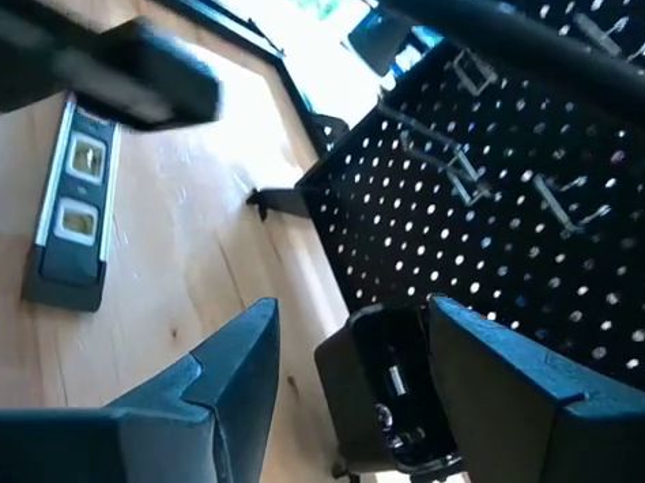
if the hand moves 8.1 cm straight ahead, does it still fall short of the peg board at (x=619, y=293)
yes

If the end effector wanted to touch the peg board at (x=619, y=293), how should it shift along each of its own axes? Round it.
18 cm to the right, 7 cm down, 15 cm forward

